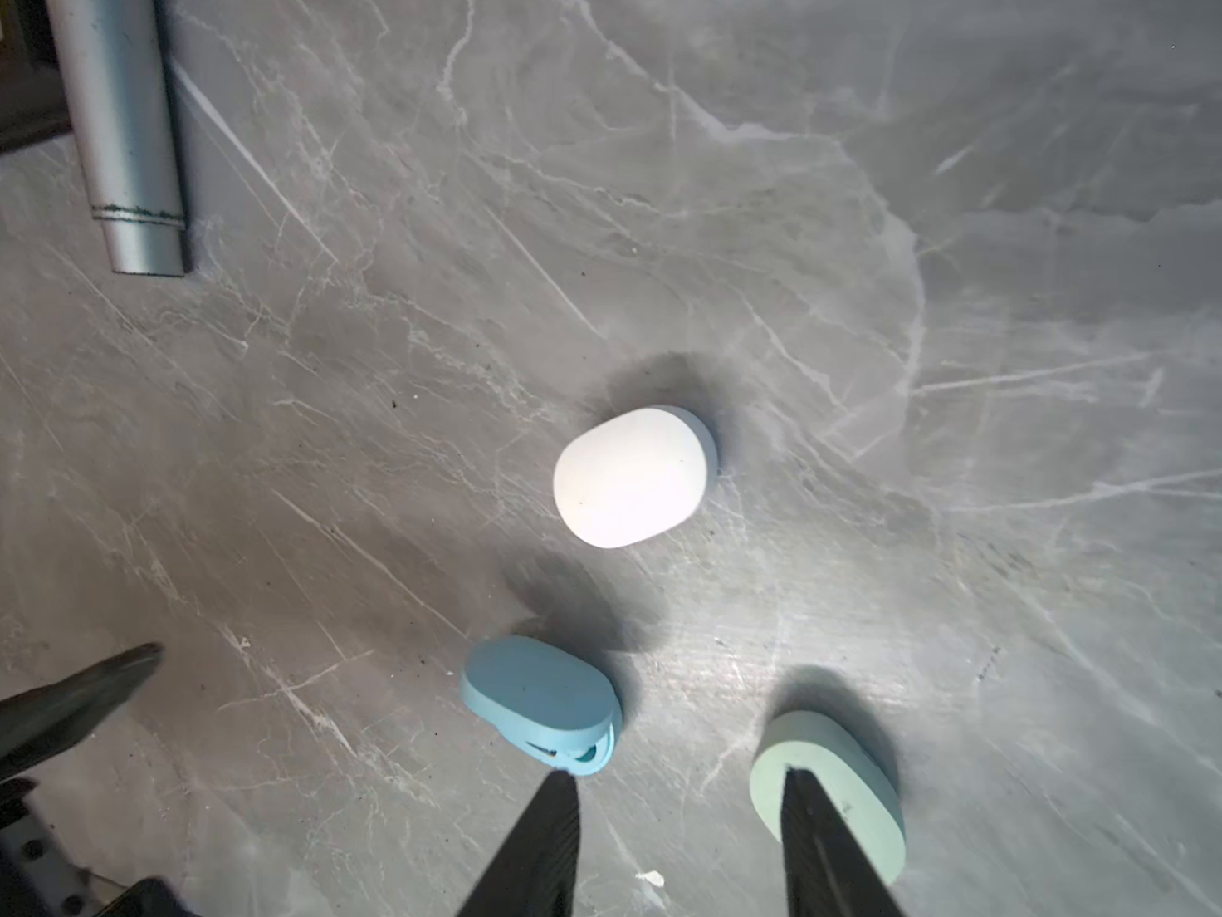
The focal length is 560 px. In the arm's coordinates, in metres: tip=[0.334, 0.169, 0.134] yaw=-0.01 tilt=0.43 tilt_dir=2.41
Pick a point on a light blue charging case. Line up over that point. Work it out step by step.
Light blue charging case: pixel (528, 687)
Spot straight below the gripper: (778, 560)
Offset right in the picture ≈ -0.087 m
Offset up in the picture ≈ -0.043 m
Picture right, in the arm's axes = (cos(yaw), sin(yaw)) = (cos(-0.01), sin(-0.01)) = (1.000, -0.010)
Picture up, in the arm's axes = (-sin(yaw), cos(yaw)) = (0.010, 1.000)
Move = offset right * picture right + offset up * picture up = -0.087 * (1.000, -0.010) + (-0.043) * (0.010, 1.000) = (-0.087, -0.042) m
New position = tip + move = (0.334, 0.169) + (-0.087, -0.042) = (0.247, 0.127) m
Length of the move = sqrt((-0.087)^2 + (-0.042)^2) = 0.097 m
Lined up before moving (within 0.02 m)? 0.097 >= 0.02, so no
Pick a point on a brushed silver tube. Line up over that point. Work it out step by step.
Brushed silver tube: pixel (108, 43)
Spot straight below the gripper: (778, 560)
Offset right in the picture ≈ -0.273 m
Offset up in the picture ≈ 0.189 m
Picture right, in the arm's axes = (cos(yaw), sin(yaw)) = (cos(-0.01), sin(-0.01)) = (1.000, -0.010)
Picture up, in the arm's axes = (-sin(yaw), cos(yaw)) = (0.010, 1.000)
Move = offset right * picture right + offset up * picture up = -0.273 * (1.000, -0.010) + 0.189 * (0.010, 1.000) = (-0.271, 0.192) m
New position = tip + move = (0.334, 0.169) + (-0.271, 0.192) = (0.063, 0.361) m
Length of the move = sqrt((-0.271)^2 + 0.192^2) = 0.332 m
Lined up before moving (within 0.02 m)? 0.332 >= 0.02, so no
